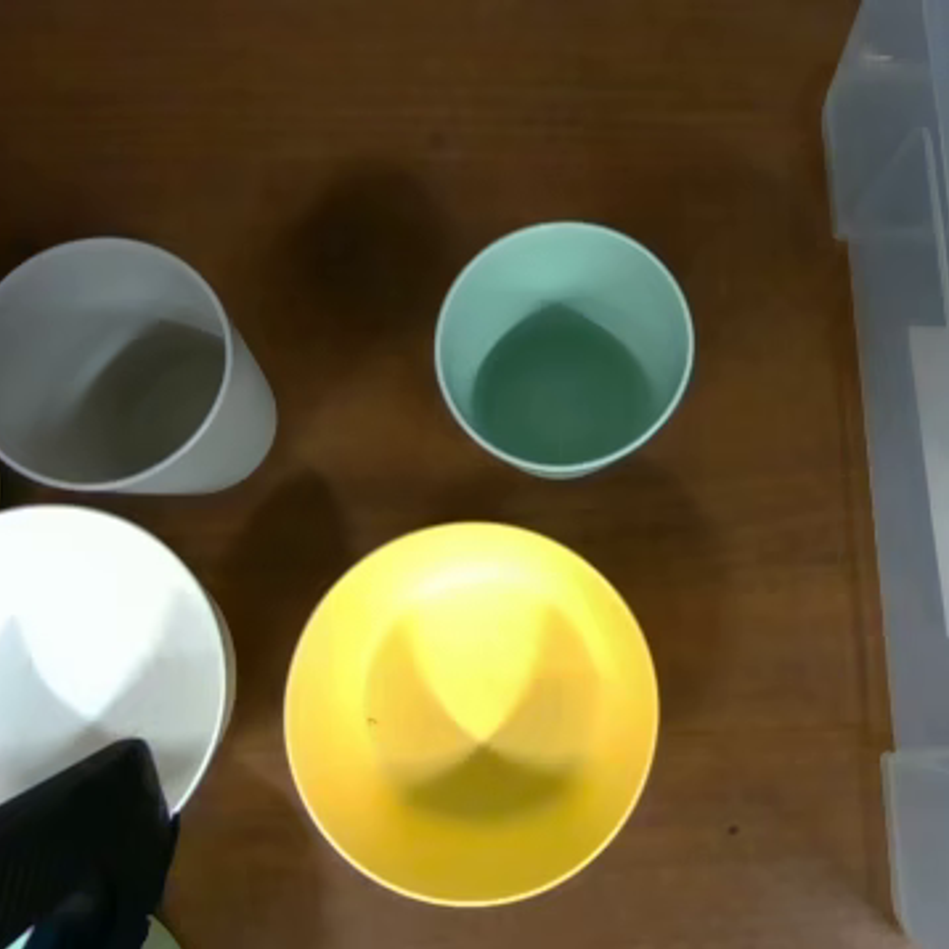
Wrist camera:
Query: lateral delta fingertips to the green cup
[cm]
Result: Left: 0.8 cm.
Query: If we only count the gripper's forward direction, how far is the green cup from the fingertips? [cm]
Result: About 25.2 cm.
